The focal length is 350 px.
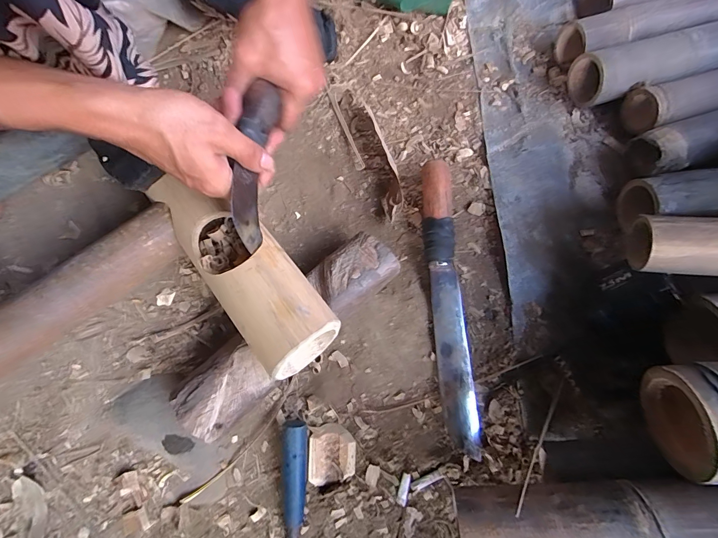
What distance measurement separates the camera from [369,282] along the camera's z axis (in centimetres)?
38.6

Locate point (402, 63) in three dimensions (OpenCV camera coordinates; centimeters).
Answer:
(6.8, -32.1, 55.1)

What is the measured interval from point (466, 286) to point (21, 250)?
565 mm

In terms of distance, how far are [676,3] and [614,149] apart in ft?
0.68

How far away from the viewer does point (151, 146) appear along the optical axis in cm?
25.2

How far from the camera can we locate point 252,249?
325 mm

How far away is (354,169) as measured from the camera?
1.617ft

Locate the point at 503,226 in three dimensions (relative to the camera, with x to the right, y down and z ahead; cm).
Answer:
(18.3, -5.4, 44.6)

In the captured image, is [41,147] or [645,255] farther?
[41,147]

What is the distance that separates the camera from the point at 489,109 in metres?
0.51

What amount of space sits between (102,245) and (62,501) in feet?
0.92

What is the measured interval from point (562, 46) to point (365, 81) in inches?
11.33

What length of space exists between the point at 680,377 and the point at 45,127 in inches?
18.63

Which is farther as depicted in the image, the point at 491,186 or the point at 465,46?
the point at 465,46

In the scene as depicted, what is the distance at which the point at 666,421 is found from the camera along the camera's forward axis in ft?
0.97

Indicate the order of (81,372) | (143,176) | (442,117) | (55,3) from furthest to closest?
(442,117)
(81,372)
(143,176)
(55,3)

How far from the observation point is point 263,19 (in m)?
0.29

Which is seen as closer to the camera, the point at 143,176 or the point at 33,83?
the point at 33,83

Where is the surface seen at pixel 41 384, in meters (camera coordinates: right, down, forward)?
(-0.368, 0.133, 0.409)

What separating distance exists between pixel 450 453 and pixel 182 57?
672 millimetres

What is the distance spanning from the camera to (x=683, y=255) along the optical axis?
0.31 metres

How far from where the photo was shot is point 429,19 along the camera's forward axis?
0.55 metres

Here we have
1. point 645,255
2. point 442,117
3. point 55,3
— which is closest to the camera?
point 55,3
